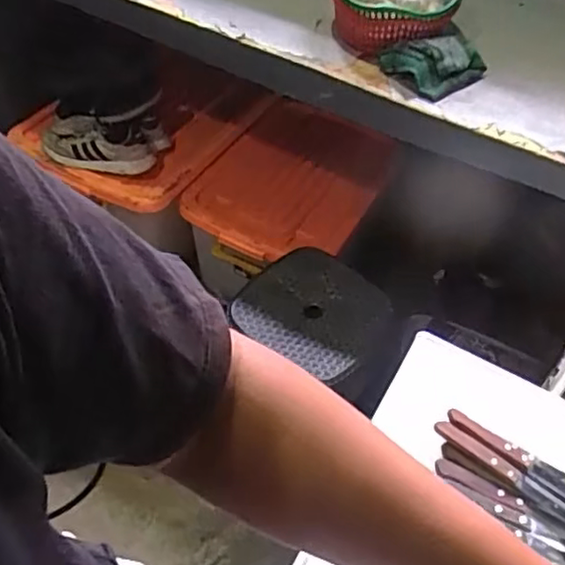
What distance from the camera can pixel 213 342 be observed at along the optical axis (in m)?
0.327

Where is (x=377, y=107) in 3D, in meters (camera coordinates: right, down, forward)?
(0.166, -0.304, 1.087)

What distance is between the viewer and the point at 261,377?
0.352 meters

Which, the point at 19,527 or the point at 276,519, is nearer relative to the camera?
the point at 19,527

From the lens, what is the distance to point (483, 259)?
1.886 metres

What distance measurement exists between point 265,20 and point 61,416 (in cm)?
103.0

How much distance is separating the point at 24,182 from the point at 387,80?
3.069 ft

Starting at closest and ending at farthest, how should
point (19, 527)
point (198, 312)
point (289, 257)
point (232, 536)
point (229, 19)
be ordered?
point (19, 527), point (198, 312), point (229, 19), point (289, 257), point (232, 536)

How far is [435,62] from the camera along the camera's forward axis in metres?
1.060

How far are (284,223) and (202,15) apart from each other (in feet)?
2.075

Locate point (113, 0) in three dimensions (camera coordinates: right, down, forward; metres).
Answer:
(-0.336, -0.567, 1.286)

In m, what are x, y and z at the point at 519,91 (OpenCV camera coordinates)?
(0.418, -0.337, 1.090)

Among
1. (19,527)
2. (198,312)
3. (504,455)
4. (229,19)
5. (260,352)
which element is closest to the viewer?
(19,527)

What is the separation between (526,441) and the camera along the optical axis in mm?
675

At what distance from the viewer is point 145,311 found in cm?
29.0

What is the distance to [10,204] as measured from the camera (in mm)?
226

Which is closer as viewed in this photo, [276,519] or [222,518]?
[276,519]

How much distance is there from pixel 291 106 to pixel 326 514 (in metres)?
1.478

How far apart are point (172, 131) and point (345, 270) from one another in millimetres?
787

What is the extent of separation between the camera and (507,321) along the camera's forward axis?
1.912 m

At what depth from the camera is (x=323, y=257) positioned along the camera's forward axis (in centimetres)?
131.5

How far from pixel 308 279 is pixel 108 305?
1037 millimetres
